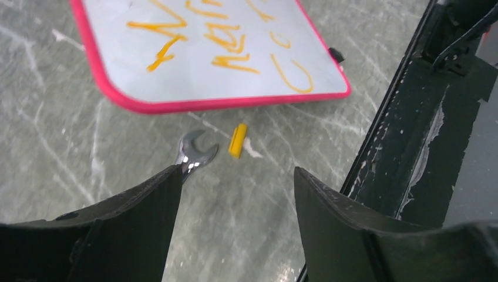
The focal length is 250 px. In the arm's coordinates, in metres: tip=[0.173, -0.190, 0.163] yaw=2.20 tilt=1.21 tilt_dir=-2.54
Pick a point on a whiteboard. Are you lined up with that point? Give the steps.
Whiteboard: pixel (187, 55)
Spot straight below the gripper: (231, 199)
Gap right in the image ≈ -0.038 m
Gap up in the image ≈ 0.090 m
Image right, in the arm's axes = (cos(yaw), sin(yaw)) = (cos(2.20), sin(2.20)) = (-0.589, 0.808)
Image up, in the arm's axes = (-sin(yaw), cos(yaw)) = (-0.808, -0.589)
Move = gap right · image right + gap up · image up = -0.038 · (-0.589, 0.808) + 0.090 · (-0.808, -0.589) = (-0.050, -0.084) m
Goal = tip + move = (0.173, -0.190) + (-0.050, -0.084) = (0.123, -0.274) m
Length of the move = √((-0.050)² + (-0.084)²) = 0.098 m
Lined up (within 0.02 m)? 0.098 ≥ 0.02, so no
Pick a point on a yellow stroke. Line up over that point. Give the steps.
Yellow stroke: pixel (295, 88)
Spot straight below the gripper: (231, 199)
Gap right in the image ≈ 0.055 m
Gap up in the image ≈ 0.096 m
Image right, in the arm's axes = (cos(yaw), sin(yaw)) = (cos(2.20), sin(2.20)) = (-0.589, 0.808)
Image up, in the arm's axes = (-sin(yaw), cos(yaw)) = (-0.808, -0.589)
Move = gap right · image right + gap up · image up = 0.055 · (-0.589, 0.808) + 0.096 · (-0.808, -0.589) = (-0.110, -0.012) m
Goal = tip + move = (0.173, -0.190) + (-0.110, -0.012) = (0.063, -0.202) m
Length of the move = √((-0.110)² + (-0.012)²) = 0.111 m
Lined up before moving (within 0.02 m)? 0.111 ≥ 0.02, so no
